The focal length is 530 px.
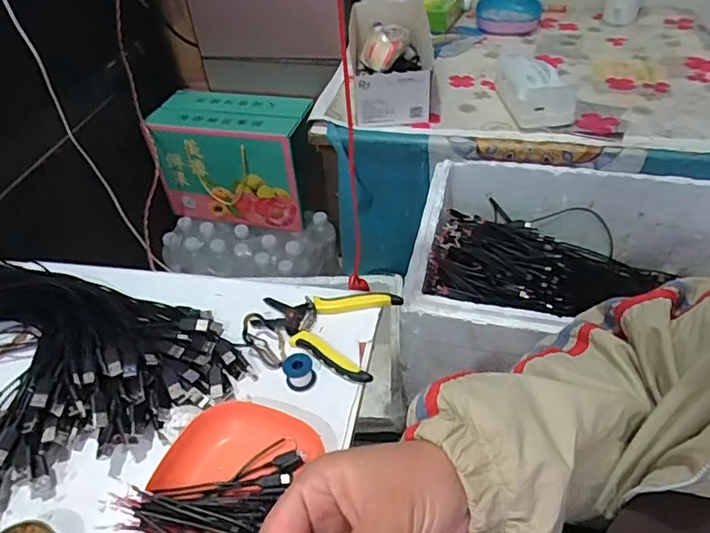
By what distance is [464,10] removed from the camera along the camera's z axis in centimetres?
117.4

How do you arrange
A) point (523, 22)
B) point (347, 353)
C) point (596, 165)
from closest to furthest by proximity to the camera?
point (347, 353)
point (596, 165)
point (523, 22)

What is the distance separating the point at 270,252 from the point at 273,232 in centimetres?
6.1

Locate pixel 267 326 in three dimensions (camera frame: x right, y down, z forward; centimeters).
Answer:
(-9.6, 6.6, 58.8)

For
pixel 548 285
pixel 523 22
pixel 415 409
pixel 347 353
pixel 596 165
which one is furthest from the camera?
pixel 523 22

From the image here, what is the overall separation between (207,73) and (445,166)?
60.0 centimetres

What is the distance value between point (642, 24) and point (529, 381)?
3.654 feet

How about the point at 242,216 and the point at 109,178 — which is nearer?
the point at 109,178

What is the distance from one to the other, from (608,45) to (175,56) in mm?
888

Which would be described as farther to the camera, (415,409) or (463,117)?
(463,117)

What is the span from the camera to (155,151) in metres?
1.09

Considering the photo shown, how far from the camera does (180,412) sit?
1.639ft

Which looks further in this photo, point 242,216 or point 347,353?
point 242,216

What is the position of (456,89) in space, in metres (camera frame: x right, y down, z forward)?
(0.179, -0.312, 0.940)

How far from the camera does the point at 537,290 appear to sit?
2.175 ft

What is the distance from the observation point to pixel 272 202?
3.676 feet

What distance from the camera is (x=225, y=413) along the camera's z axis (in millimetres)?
498

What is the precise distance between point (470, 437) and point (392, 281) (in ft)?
2.52

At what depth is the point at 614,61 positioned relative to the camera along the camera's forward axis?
1.01 metres

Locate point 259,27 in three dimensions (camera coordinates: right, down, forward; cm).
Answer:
(-19.0, -47.4, 105.9)

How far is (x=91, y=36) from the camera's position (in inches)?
35.69

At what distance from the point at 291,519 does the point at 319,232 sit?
987 millimetres

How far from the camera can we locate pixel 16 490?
48.7cm
